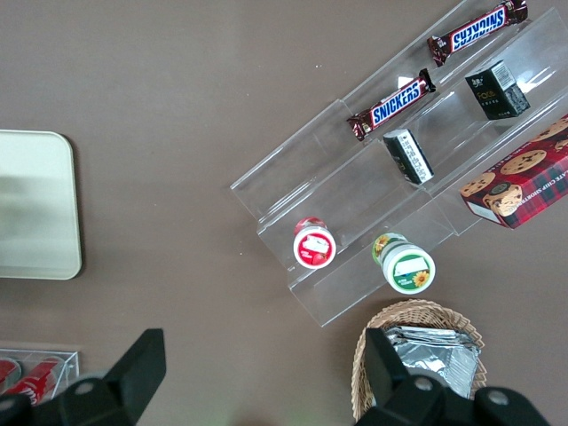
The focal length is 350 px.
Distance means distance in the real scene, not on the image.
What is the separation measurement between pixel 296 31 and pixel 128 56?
0.261 metres

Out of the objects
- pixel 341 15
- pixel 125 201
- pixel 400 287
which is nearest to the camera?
pixel 400 287

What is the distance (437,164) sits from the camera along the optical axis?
1.885ft

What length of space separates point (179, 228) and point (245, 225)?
4.40 inches

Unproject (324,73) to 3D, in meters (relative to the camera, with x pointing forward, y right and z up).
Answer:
(0.552, 0.055, 0.215)

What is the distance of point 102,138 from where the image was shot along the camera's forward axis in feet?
1.864

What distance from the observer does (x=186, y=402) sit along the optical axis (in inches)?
26.05

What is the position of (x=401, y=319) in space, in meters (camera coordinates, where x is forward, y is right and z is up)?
(0.607, 0.193, -0.189)

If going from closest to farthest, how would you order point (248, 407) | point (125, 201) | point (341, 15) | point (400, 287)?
point (400, 287), point (341, 15), point (125, 201), point (248, 407)

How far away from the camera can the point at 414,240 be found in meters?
0.513

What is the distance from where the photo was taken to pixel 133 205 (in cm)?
59.1

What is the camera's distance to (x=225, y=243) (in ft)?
1.986

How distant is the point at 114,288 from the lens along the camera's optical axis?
0.622m

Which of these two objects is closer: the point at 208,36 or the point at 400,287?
the point at 400,287

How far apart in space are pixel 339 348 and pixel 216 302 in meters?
0.238

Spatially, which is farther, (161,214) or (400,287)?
(161,214)

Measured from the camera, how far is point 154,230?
599 mm

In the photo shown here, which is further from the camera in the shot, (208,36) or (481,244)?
(481,244)

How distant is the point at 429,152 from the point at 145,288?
1.756 feet

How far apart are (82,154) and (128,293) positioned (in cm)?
24.7

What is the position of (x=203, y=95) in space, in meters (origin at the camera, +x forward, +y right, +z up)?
(0.556, -0.135, 0.182)

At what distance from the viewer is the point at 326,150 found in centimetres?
57.6

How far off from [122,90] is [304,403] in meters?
0.630
